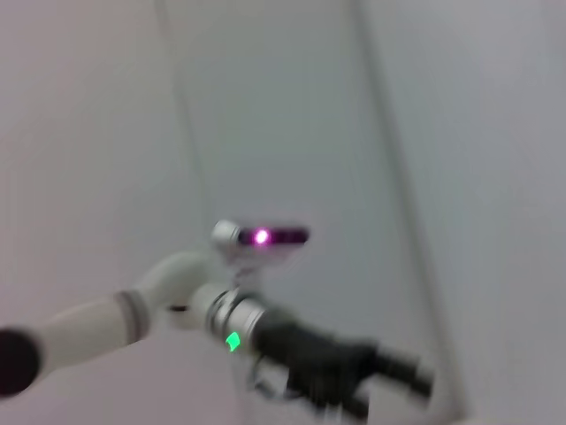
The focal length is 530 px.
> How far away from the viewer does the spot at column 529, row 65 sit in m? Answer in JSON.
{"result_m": 0.609}
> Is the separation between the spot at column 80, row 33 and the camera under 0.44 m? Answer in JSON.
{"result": false}
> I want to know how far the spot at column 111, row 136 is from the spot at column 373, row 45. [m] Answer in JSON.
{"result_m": 0.472}
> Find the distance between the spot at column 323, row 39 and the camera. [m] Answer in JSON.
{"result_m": 0.987}
